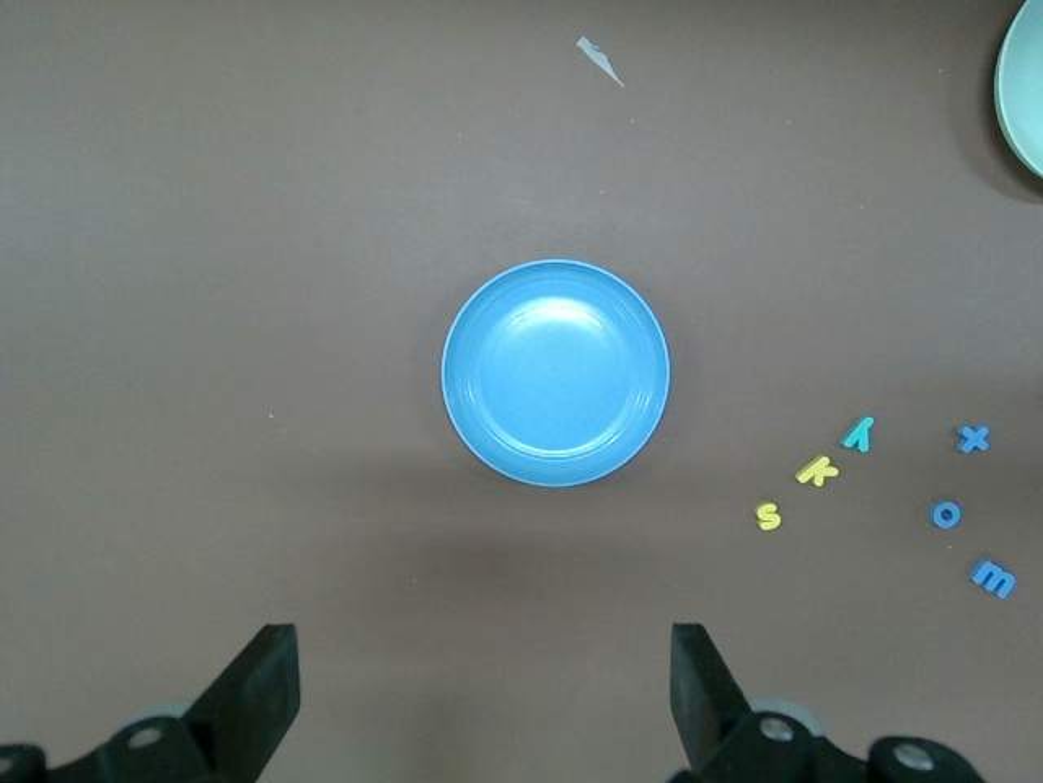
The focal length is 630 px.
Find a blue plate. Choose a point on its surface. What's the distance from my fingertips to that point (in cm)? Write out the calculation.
Where the fingertips would meet: at (486, 637), depth ≈ 16.4 cm
Blue plate: at (556, 359), depth ≈ 56.4 cm
Forward = object depth − fingertip depth = 56.4 − 16.4 = 40.0 cm
Right of the fingertips ≈ 3.7 cm
Down from the fingertips ≈ -9.7 cm
Straight-line distance = √(forward² + right² + down²) = √(40.0² + 3.7² + (-9.7)²) = 41.3 cm
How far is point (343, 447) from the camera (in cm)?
57.9
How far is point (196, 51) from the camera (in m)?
0.541
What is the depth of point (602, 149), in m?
0.551
